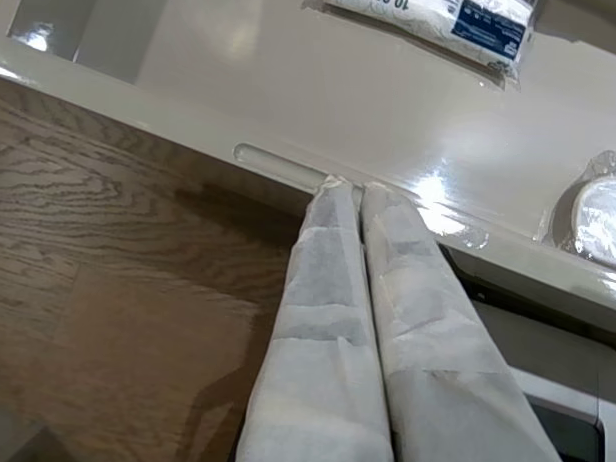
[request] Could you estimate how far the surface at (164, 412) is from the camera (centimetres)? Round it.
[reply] The depth is 97 centimetres.
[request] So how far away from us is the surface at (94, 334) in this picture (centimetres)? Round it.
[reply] I'd estimate 96 centimetres.
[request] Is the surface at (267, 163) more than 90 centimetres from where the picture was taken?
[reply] No
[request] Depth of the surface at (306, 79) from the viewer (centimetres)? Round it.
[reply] Its depth is about 62 centimetres.
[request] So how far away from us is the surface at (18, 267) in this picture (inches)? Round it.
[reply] It's roughly 38 inches from the lens.
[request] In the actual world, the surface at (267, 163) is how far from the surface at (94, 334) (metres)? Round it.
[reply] Roughly 0.66 metres.
